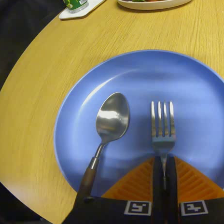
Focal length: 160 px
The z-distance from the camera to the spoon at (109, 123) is eighteen centimetres.
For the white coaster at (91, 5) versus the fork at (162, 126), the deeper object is the white coaster.
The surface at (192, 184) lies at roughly nine centimetres from the camera.
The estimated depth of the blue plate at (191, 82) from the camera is sixteen centimetres.
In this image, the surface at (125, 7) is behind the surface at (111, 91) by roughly ten centimetres.
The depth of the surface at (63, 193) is nineteen centimetres.
